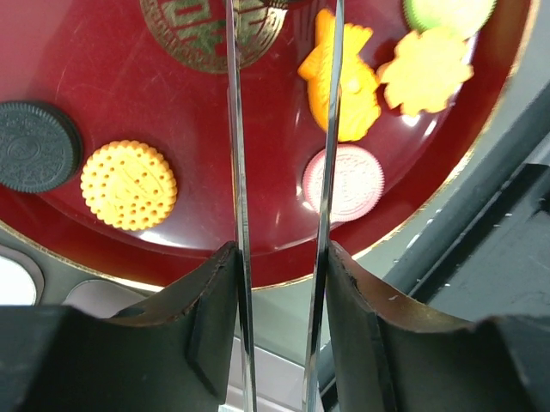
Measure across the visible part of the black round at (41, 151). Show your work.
Real size ≈ 4.4 cm
Endpoints: (41, 102), (41, 191)
Size in pixels = 191 - 102 = 89 px
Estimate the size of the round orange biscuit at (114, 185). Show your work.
Real size ≈ 4.7 cm
Endpoints: (81, 185), (175, 185)
Size in pixels = 175 - 81 = 94 px
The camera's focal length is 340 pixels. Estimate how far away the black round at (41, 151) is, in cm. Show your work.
Distance = focal length × real size / size in pixels = 340 × 4.4 / 89 = 16.8 cm
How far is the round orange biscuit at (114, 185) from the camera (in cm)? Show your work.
Distance = focal length × real size / size in pixels = 340 × 4.7 / 94 = 17.0 cm
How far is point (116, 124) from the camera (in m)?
0.173
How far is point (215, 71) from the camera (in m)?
0.170
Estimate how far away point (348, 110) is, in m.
0.167
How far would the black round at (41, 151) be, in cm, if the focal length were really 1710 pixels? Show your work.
Distance = focal length × real size / size in pixels = 1710 × 4.4 / 89 = 84.5 cm
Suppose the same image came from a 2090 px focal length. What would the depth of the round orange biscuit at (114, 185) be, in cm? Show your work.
Distance = focal length × real size / size in pixels = 2090 × 4.7 / 94 = 104.5 cm
